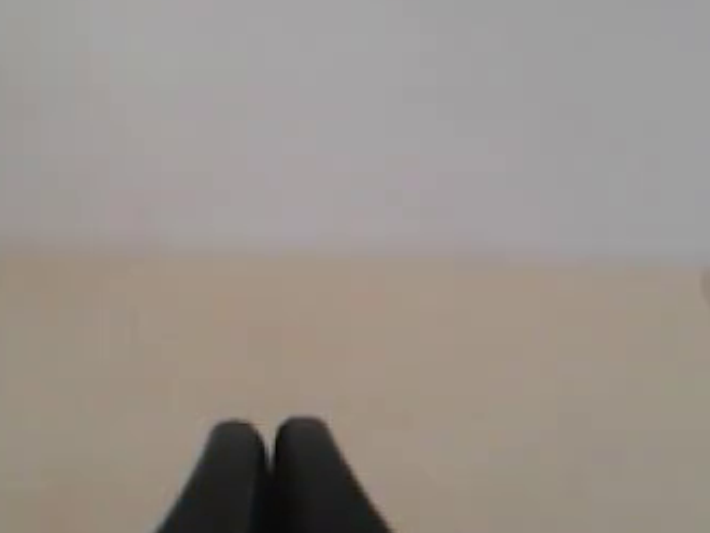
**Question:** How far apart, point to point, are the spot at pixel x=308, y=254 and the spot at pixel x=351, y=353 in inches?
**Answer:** Around 4.0 in

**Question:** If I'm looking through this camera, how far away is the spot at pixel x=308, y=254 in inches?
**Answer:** Around 30.8 in

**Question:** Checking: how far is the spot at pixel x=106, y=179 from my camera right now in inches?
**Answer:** Around 29.7 in

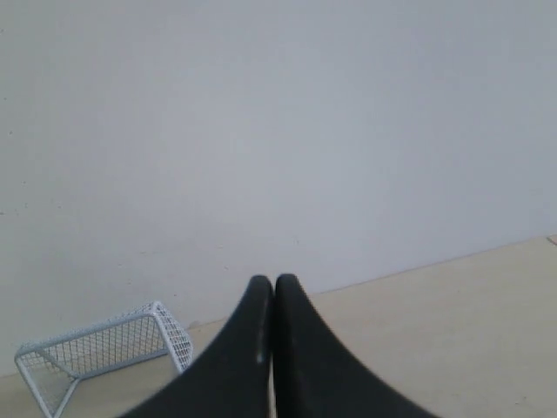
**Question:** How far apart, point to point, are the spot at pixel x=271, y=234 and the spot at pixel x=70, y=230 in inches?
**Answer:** Around 12.5 in

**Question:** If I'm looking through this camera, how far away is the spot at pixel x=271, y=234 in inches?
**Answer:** Around 27.0 in

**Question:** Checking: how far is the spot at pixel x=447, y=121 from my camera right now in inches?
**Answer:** Around 24.3 in

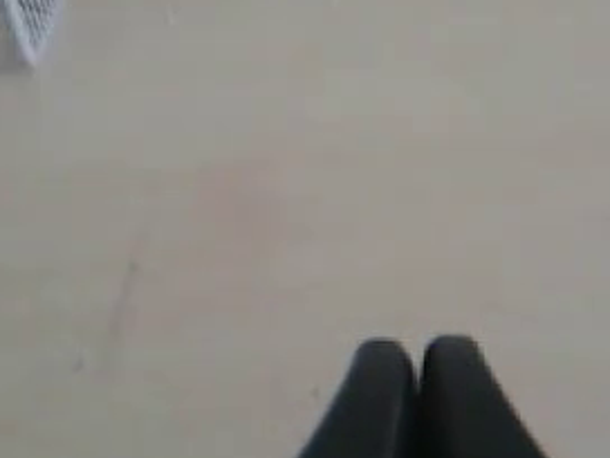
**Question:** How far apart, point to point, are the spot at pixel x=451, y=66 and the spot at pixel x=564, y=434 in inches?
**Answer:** Around 9.3 in

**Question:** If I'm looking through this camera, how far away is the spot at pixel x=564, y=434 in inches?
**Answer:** Around 13.4 in

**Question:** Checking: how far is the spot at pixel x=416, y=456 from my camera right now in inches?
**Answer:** Around 3.7 in

